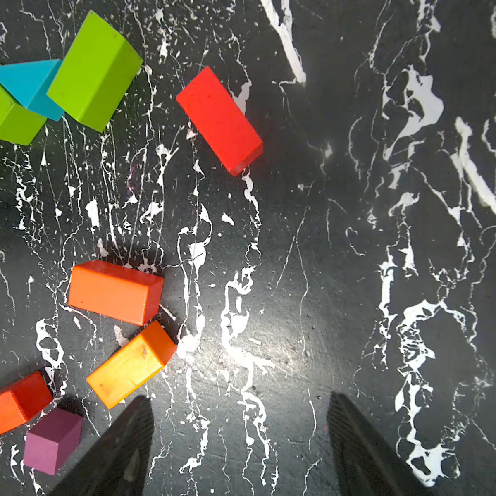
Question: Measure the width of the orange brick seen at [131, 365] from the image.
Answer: About 3.1 centimetres

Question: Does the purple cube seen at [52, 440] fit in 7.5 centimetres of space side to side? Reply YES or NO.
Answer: YES

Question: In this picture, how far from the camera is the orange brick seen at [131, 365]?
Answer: About 20.8 centimetres

